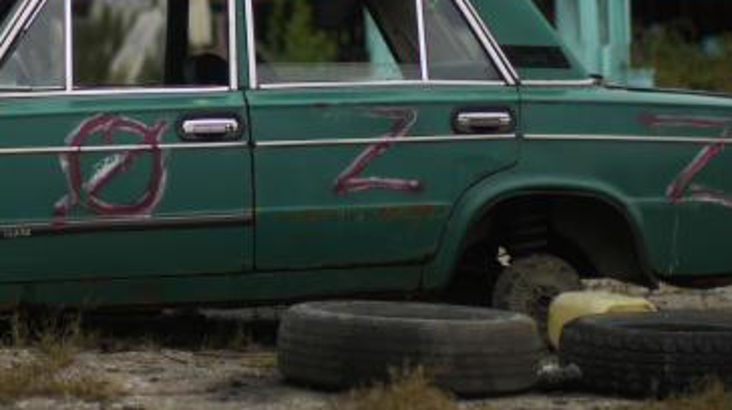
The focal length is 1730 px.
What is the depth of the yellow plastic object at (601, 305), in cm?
627.7
